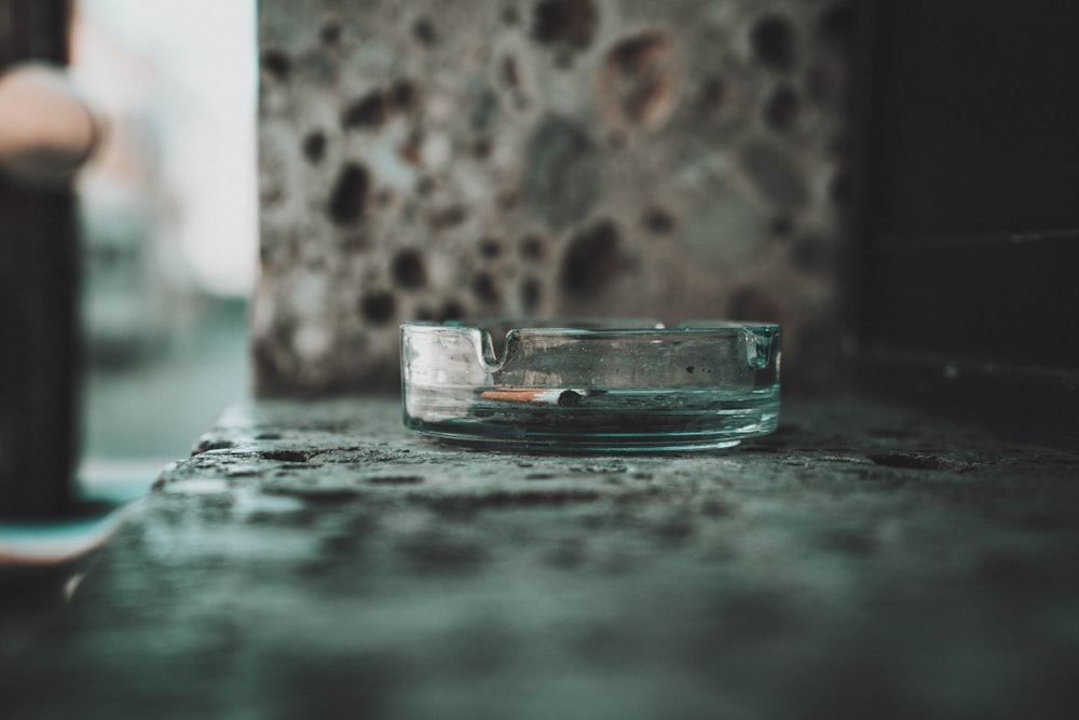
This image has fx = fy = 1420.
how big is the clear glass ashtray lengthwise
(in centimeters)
10.6
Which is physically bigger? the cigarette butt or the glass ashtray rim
glass ashtray rim
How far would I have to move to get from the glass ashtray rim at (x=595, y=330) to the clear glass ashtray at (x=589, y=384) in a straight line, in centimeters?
1.5
